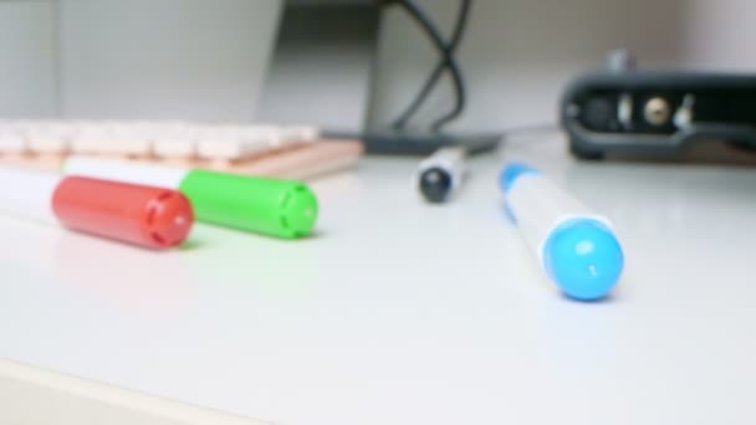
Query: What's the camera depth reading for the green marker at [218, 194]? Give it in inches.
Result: about 14.5in
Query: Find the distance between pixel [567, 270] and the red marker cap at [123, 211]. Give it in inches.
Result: about 5.4in
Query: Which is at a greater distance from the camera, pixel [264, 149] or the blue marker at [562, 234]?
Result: pixel [264, 149]
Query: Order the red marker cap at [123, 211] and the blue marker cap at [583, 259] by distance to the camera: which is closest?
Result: the blue marker cap
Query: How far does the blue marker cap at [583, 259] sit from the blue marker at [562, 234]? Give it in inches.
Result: about 0.4in
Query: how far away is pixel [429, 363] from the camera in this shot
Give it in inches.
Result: about 10.0in
